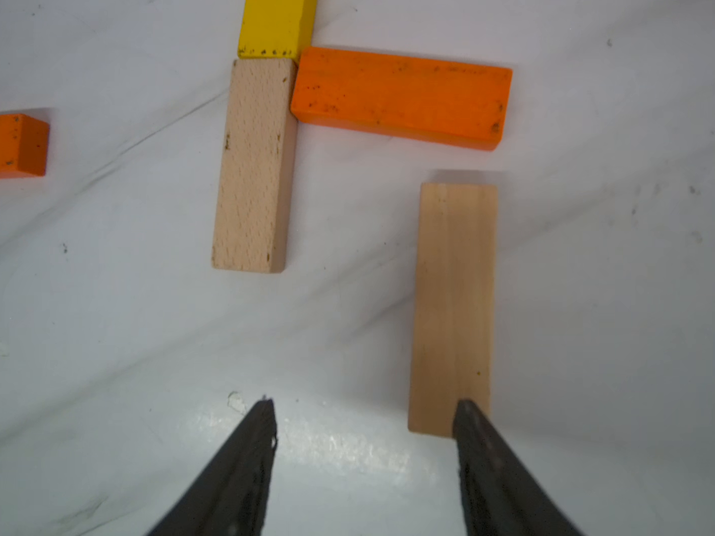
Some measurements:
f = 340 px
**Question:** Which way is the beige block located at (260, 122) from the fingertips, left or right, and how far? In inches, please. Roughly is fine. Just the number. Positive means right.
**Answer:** -2

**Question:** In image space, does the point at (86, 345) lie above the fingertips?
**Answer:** yes

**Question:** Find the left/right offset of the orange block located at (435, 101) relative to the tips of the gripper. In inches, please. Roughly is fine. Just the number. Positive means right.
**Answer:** +1

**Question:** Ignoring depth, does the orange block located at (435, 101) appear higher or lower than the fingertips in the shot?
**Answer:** higher

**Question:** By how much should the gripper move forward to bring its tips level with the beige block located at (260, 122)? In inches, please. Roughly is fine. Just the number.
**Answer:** 4

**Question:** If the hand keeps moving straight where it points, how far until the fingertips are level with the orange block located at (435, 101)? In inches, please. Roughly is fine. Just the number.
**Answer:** 3

